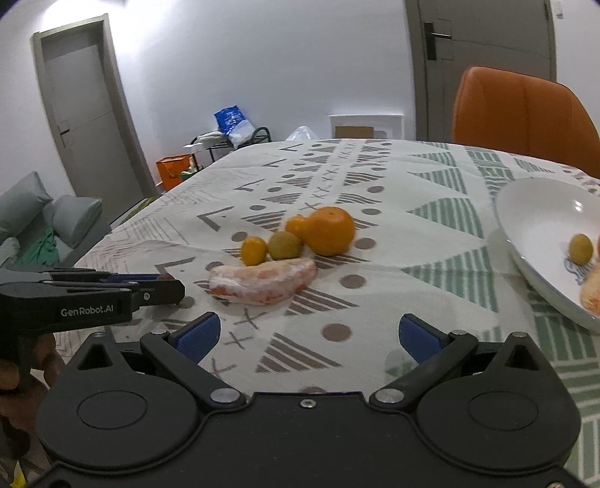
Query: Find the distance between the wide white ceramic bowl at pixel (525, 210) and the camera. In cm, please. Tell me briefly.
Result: 21.1 centimeters or so.
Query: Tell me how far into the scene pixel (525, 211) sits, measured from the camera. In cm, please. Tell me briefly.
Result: 21.1 centimeters.
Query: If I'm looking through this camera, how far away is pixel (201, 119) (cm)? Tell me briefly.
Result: The depth is 203.0 centimeters.
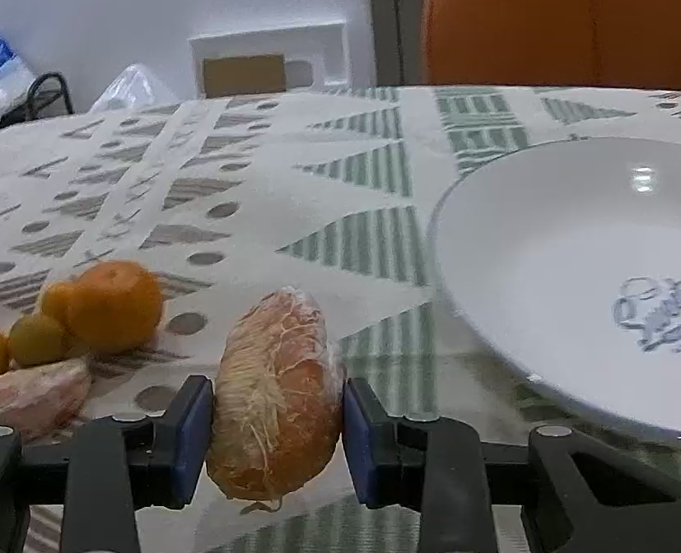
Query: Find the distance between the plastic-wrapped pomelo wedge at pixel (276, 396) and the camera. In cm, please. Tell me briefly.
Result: 12.6 centimeters or so.
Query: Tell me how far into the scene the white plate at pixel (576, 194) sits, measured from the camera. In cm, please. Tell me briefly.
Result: 29.9 centimeters.
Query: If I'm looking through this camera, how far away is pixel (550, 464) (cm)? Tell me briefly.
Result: The depth is 8.2 centimeters.
